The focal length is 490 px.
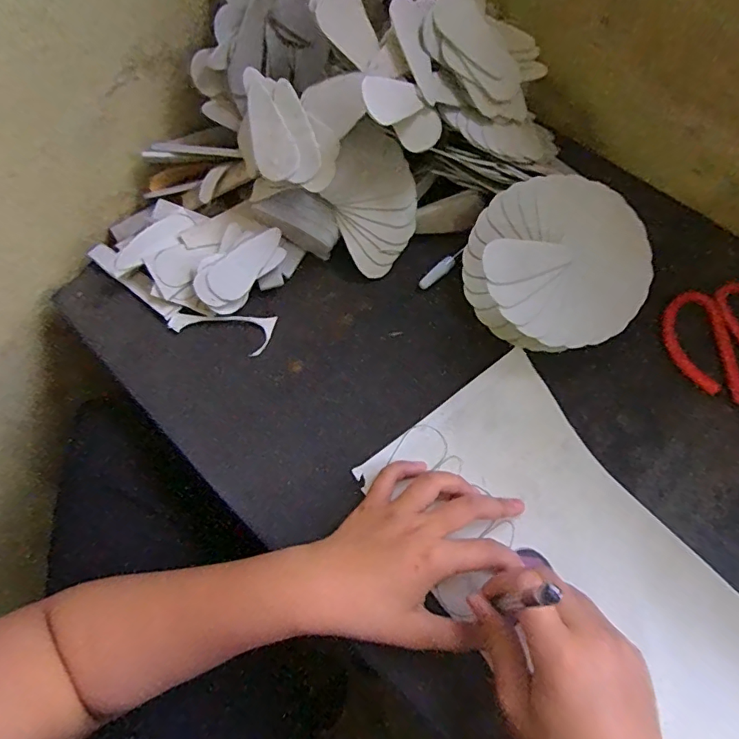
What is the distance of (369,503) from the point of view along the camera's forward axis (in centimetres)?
33.6

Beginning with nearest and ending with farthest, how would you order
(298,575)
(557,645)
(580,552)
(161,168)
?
(557,645)
(298,575)
(580,552)
(161,168)

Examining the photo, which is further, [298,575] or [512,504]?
[512,504]

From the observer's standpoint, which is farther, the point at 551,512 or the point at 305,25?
the point at 305,25

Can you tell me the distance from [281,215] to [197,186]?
101 mm

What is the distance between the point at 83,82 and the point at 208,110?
0.291 feet

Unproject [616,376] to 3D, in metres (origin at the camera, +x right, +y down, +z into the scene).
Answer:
(0.192, 0.006, 0.377)

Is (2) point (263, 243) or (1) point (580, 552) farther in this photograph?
(2) point (263, 243)

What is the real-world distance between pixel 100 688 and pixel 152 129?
16.08 inches

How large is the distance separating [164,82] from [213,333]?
20.4 cm

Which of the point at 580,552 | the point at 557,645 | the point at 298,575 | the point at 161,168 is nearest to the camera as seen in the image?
the point at 557,645

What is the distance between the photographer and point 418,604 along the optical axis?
11.61 inches

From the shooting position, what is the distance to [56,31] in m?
0.318

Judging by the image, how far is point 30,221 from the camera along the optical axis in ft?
1.258

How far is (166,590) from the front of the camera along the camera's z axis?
322 mm

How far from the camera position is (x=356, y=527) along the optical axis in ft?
1.060

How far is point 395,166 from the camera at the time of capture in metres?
0.392

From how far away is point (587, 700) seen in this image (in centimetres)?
23.1

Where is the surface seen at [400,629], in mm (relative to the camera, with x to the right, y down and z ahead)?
(19, 154, 289)

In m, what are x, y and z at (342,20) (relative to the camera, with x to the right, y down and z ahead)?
(-0.019, -0.238, 0.332)

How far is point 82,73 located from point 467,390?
361 millimetres

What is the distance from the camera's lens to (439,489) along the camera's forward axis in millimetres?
329

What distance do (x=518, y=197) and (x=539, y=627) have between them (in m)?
0.295
